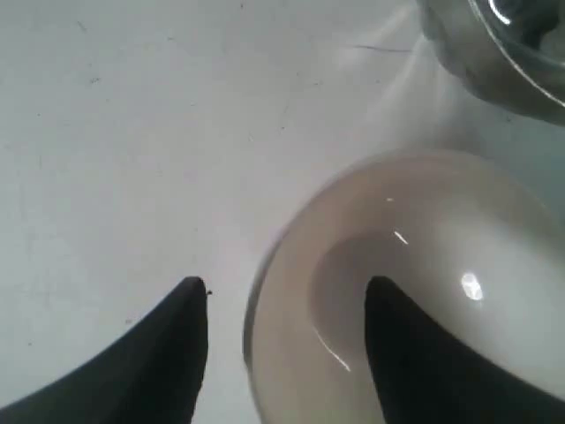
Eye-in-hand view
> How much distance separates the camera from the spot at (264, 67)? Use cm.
Roughly 17.6 centimetres.
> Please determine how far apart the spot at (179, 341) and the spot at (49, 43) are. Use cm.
I get 12.7 centimetres.
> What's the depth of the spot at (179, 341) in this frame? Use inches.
I'd say 3.6 inches.
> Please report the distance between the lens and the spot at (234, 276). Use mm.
About 170 millimetres from the camera.
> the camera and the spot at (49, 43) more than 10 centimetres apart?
yep
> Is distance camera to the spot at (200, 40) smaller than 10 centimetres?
nope
